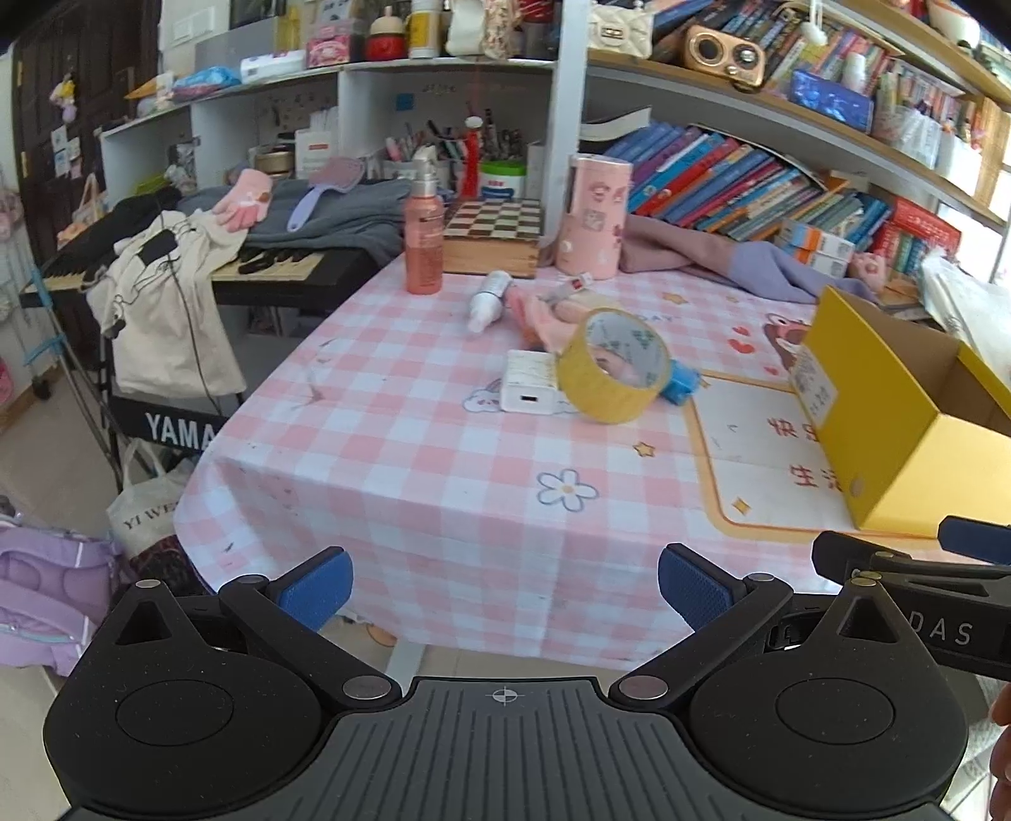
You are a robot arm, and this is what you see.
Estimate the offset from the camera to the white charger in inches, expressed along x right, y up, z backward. (0.6, 1.4, -14.0)
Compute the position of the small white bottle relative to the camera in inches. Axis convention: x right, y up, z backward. (-0.8, 4.9, -17.7)
